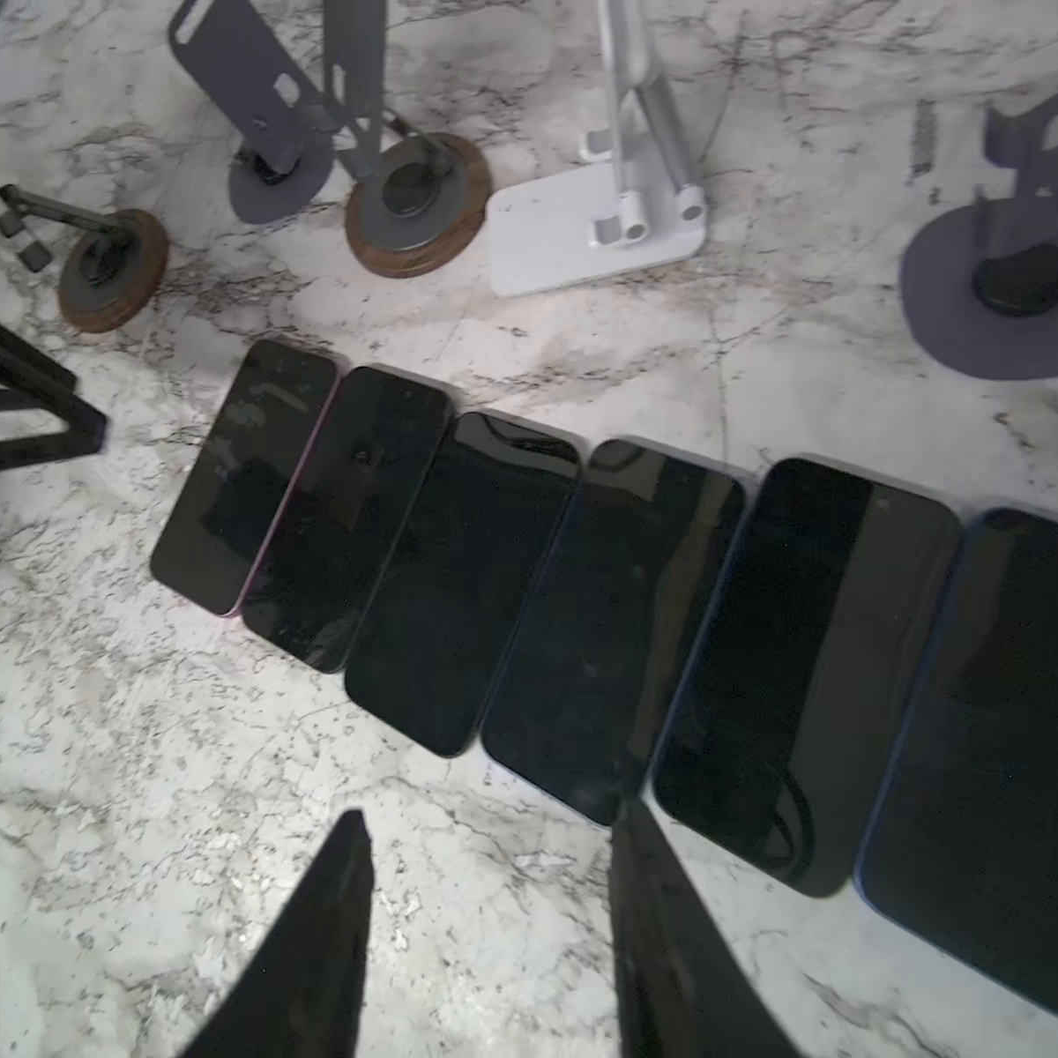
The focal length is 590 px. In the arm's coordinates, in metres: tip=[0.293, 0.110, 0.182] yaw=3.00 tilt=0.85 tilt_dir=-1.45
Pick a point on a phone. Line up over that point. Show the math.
Phone: pixel (1012, 831)
Spot straight below the gripper: (571, 774)
Offset right in the picture ~ 0.146 m
Offset up in the picture ~ -0.015 m
Picture right, in the arm's axes = (cos(yaw), sin(yaw)) = (cos(3.00), sin(3.00)) = (-0.990, 0.141)
Picture up, in the arm's axes = (-sin(yaw), cos(yaw)) = (-0.141, -0.990)
Move = offset right * picture right + offset up * picture up = 0.146 * (-0.990, 0.141) + (-0.015) * (-0.141, -0.990) = (-0.142, 0.035) m
Goal = tip + move = (0.293, 0.110) + (-0.142, 0.035) = (0.151, 0.145) m
Distance to move = sqrt((-0.142)**2 + 0.035**2) = 0.146 m
Lined up before moving (within 0.02 m)? 0.146 >= 0.02, so no
